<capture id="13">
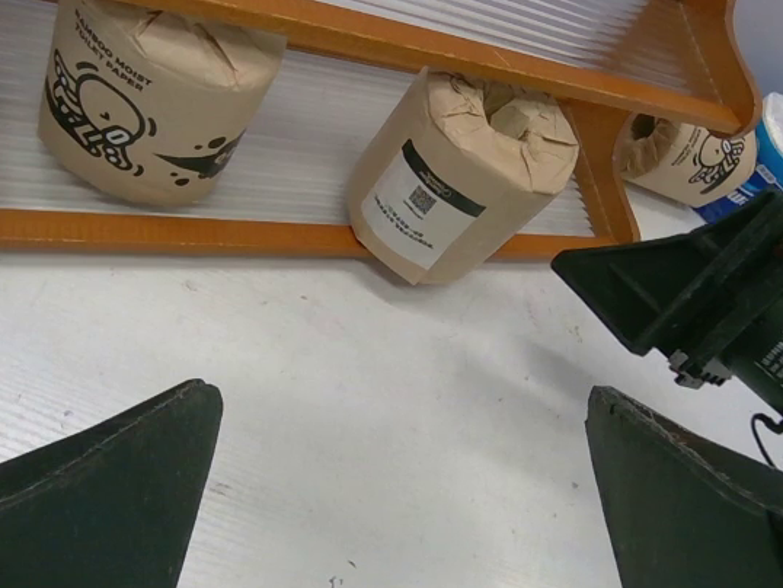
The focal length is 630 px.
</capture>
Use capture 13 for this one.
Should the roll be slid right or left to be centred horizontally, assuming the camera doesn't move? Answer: right
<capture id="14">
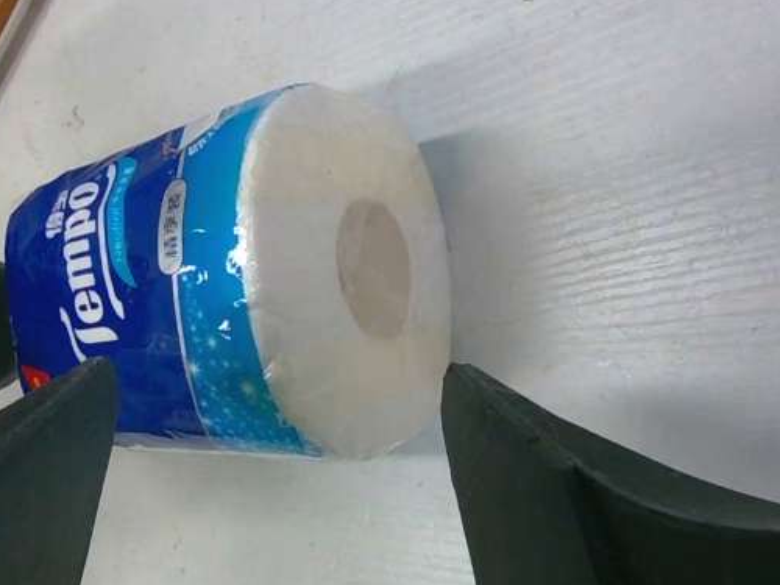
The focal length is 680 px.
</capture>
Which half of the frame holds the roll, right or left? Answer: left
